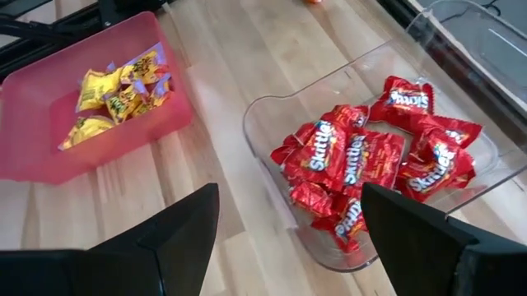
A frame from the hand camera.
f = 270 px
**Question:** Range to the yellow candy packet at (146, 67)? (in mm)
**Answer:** Around 423 mm.

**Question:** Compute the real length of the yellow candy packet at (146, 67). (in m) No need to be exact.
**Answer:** Estimated 0.07 m.

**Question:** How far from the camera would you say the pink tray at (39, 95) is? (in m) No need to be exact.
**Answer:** 0.43 m, roughly.

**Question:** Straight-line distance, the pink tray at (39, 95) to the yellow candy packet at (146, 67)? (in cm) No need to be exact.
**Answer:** Approximately 19 cm.

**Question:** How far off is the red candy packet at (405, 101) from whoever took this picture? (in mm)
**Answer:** 316 mm, roughly.

